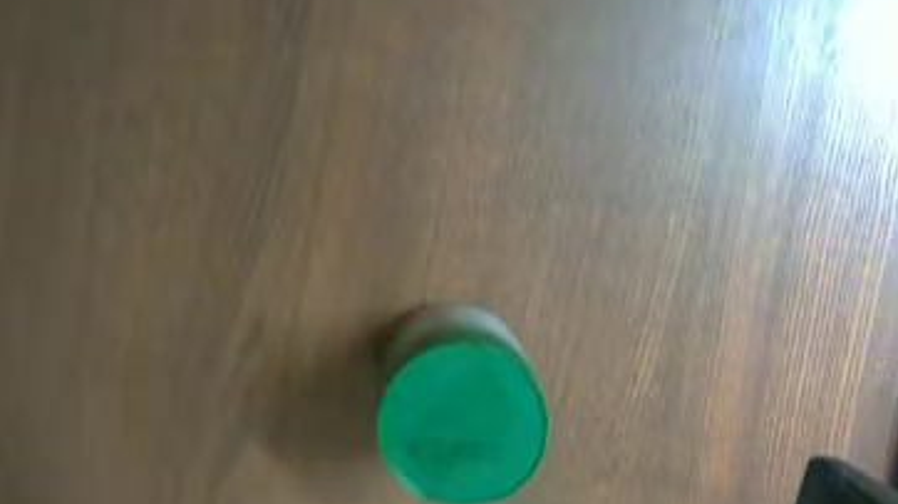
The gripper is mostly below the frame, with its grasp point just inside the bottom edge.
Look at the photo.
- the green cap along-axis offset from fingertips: 17 cm.
